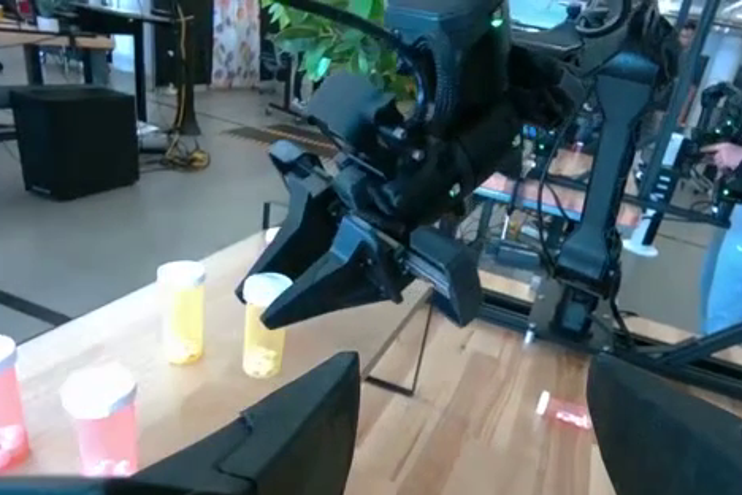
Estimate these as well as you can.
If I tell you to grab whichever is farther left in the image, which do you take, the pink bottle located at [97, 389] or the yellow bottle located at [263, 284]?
the pink bottle
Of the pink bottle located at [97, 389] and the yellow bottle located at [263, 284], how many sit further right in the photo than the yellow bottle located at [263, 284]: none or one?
none
